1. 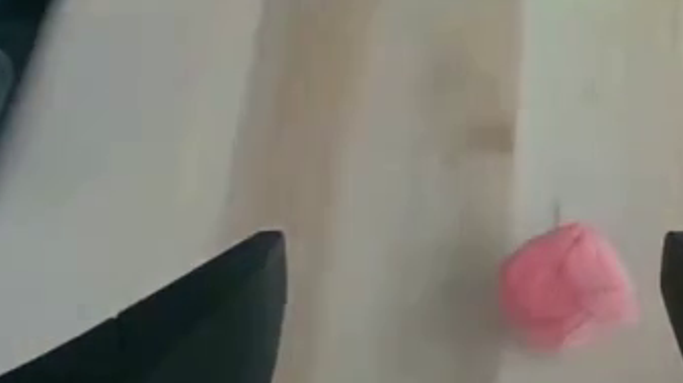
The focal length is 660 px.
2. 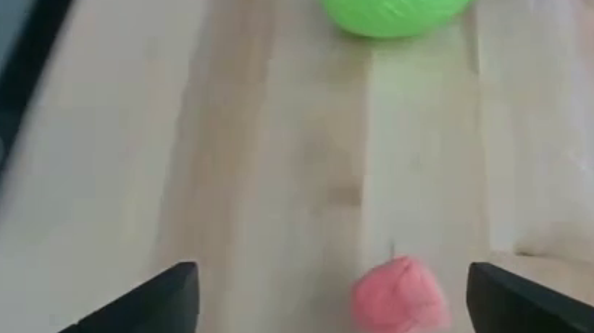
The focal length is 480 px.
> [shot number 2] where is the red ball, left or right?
right
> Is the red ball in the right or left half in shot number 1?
right
